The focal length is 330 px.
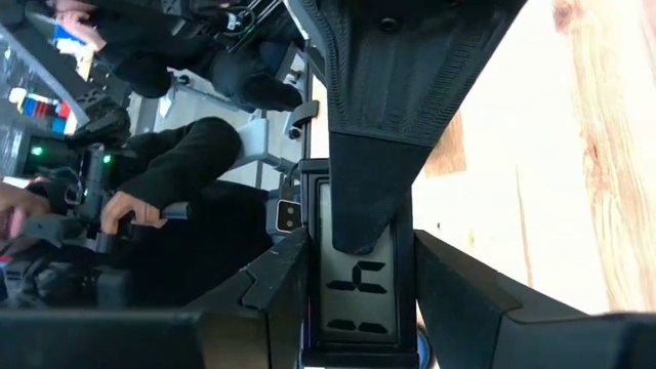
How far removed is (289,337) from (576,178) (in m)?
0.267

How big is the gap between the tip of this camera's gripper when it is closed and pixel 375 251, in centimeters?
1.1

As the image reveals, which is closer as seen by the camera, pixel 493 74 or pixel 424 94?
pixel 424 94

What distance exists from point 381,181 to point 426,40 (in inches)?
1.41

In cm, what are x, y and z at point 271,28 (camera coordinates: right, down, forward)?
(-12.2, -33.9, 71.6)

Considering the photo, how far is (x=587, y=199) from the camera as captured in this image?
0.802ft

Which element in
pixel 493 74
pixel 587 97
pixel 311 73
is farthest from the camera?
pixel 311 73

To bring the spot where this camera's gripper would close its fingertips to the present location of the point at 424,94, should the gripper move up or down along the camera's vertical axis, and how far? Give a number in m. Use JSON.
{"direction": "up", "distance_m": 0.041}

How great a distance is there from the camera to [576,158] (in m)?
0.254

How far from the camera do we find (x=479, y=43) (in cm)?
7.7

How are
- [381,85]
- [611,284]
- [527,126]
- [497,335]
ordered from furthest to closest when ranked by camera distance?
[527,126] > [611,284] > [381,85] > [497,335]

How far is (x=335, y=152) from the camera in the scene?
0.285 feet

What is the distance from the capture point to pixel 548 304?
0.200 feet

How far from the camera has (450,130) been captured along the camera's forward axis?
0.338 metres

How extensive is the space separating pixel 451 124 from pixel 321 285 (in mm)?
287

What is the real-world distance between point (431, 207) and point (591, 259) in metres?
0.135

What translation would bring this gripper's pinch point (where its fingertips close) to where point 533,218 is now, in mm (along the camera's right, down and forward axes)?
(155, 8, 158)

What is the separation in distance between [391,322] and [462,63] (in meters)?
0.071

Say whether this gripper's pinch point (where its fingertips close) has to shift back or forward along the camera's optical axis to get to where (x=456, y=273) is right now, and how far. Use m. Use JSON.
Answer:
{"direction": "back", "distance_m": 0.035}

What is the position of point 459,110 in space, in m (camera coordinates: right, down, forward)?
(0.133, -0.076, 0.335)

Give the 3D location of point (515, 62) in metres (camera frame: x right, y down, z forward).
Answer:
(0.171, -0.113, 0.304)

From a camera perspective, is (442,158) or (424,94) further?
(442,158)

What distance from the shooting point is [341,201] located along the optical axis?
0.298 ft

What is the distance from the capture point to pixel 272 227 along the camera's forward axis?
443 millimetres

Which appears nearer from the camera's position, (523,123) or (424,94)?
(424,94)

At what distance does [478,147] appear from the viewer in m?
0.314

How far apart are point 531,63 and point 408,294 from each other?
28.8cm
